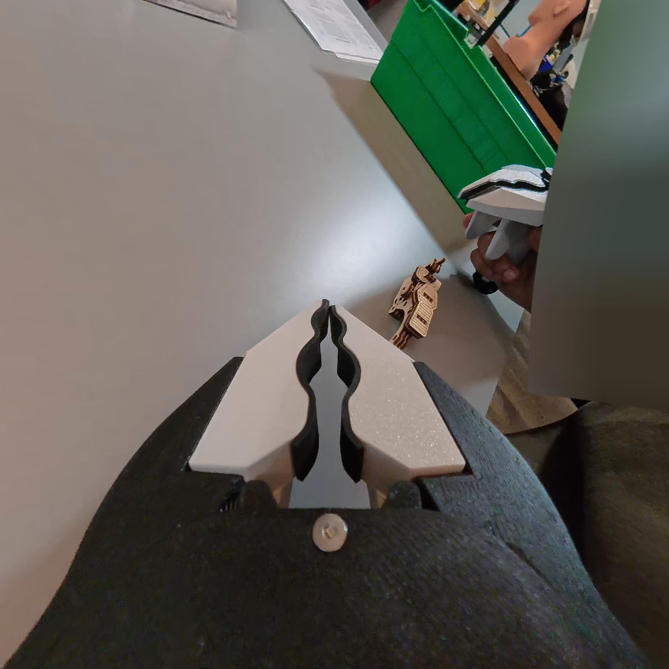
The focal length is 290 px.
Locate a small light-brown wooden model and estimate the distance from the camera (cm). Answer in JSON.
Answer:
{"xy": [417, 303], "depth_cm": 19.6}

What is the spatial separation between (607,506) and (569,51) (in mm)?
2416

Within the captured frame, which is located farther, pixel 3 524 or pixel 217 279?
pixel 217 279

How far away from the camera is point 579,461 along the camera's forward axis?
25.7 centimetres

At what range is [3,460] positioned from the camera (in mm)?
93

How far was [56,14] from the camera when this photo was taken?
0.560ft

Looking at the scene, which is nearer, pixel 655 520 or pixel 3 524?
pixel 3 524

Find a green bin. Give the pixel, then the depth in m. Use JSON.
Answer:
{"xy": [456, 98], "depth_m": 0.363}

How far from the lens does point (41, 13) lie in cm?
16.5

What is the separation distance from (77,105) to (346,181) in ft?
0.639

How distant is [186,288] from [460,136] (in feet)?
1.343

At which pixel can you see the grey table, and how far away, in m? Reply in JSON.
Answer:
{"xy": [176, 213], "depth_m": 0.163}

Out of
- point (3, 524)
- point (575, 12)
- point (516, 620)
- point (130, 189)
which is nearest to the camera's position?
point (516, 620)

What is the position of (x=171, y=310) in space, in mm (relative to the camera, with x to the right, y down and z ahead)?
(-79, -12, 141)

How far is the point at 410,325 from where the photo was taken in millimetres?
186

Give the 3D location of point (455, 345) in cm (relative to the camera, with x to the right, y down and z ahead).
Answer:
(11.2, 1.0, 27.0)

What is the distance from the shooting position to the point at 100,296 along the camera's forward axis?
0.414ft

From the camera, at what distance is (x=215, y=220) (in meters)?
0.176

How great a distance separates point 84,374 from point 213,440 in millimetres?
81

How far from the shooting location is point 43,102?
5.75 inches
